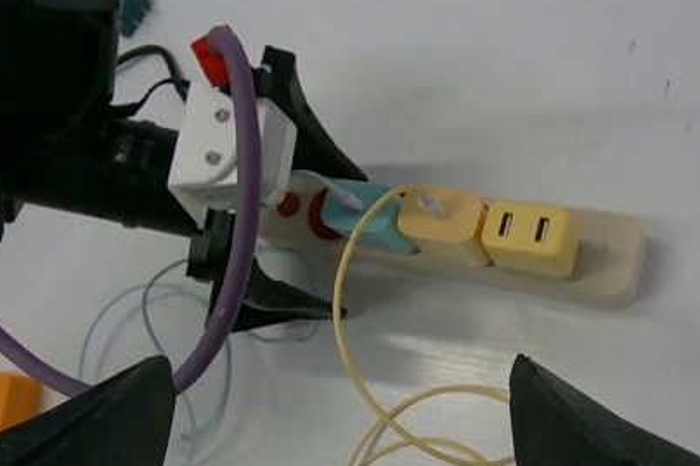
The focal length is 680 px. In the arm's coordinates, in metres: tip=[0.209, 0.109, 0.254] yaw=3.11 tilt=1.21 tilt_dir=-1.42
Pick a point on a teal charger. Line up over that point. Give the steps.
Teal charger: pixel (380, 233)
Spot straight below the gripper: (556, 449)
Offset right in the image ≈ -0.069 m
Offset up in the image ≈ 0.110 m
Image right, in the arm's axes = (cos(yaw), sin(yaw)) = (cos(3.11), sin(3.11)) = (-1.000, 0.032)
Image up, in the arm's axes = (-sin(yaw), cos(yaw)) = (-0.032, -1.000)
Move = offset right * image right + offset up * image up = -0.069 * (-1.000, 0.032) + 0.110 * (-0.032, -1.000) = (0.065, -0.112) m
Goal = tip + move = (0.209, 0.109) + (0.065, -0.112) = (0.274, -0.003) m
Length of the move = sqrt(0.065^2 + (-0.112)^2) = 0.129 m
Lined up before the move (within 0.02 m)? 0.129 >= 0.02, so no
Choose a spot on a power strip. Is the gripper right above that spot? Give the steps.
Power strip: pixel (603, 281)
Spot straight below the gripper: (556, 449)
Offset right in the image ≈ 0.035 m
Offset up in the image ≈ 0.083 m
Image right, in the arm's axes = (cos(yaw), sin(yaw)) = (cos(3.11), sin(3.11)) = (-1.000, 0.032)
Image up, in the arm's axes = (-sin(yaw), cos(yaw)) = (-0.032, -1.000)
Move = offset right * image right + offset up * image up = 0.035 * (-1.000, 0.032) + 0.083 * (-0.032, -1.000) = (-0.038, -0.082) m
Goal = tip + move = (0.209, 0.109) + (-0.038, -0.082) = (0.171, 0.027) m
Length of the move = sqrt((-0.038)^2 + (-0.082)^2) = 0.090 m
Lined up (within 0.02 m)? 0.090 >= 0.02, so no
